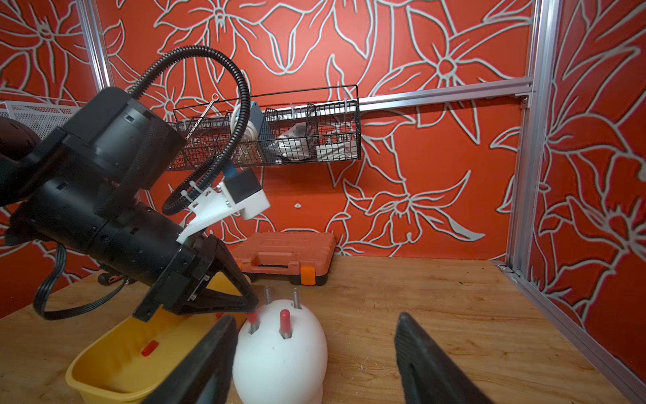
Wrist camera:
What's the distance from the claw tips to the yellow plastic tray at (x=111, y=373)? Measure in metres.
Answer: About 0.443 m
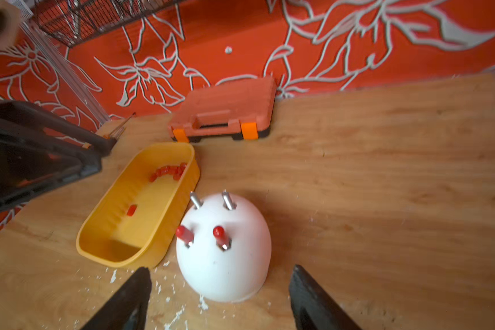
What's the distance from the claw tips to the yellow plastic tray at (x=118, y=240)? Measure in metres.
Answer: About 0.365 m
